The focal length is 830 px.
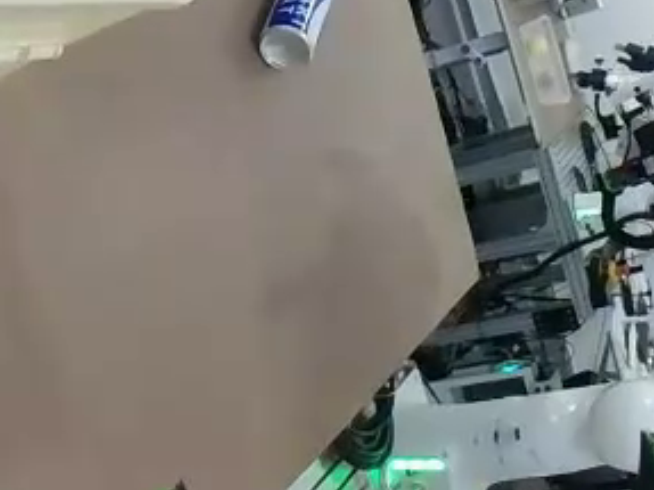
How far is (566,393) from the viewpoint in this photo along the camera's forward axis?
1.03 metres

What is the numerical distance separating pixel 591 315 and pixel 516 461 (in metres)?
1.76

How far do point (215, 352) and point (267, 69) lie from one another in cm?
28.3

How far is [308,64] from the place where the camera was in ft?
2.72

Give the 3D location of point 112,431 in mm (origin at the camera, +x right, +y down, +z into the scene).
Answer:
(-136, 117, 500)

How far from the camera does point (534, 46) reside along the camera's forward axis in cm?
269.1

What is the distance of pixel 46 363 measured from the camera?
1.523ft

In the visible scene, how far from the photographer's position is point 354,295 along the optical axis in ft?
2.70

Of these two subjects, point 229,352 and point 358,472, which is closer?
point 229,352

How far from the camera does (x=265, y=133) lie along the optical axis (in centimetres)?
73.4

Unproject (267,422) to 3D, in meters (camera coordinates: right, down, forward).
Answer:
(-0.049, 0.142, 0.653)

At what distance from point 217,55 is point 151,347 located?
0.878 ft

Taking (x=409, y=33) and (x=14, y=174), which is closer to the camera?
(x=14, y=174)

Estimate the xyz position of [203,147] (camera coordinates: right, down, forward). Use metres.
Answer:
(-0.098, -0.077, 0.644)

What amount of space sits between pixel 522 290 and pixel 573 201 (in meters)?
0.51

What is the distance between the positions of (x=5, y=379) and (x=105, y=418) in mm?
82

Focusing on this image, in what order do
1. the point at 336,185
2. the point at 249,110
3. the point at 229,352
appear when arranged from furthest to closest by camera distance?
the point at 336,185, the point at 249,110, the point at 229,352

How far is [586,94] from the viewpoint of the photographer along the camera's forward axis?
3.17 meters

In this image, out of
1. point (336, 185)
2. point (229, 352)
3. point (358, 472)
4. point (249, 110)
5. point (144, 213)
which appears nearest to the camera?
point (144, 213)

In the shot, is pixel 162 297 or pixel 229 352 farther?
pixel 229 352

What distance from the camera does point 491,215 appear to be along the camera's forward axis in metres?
3.08

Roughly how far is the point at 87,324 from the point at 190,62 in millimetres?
248

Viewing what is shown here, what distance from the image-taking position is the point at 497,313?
3079 millimetres
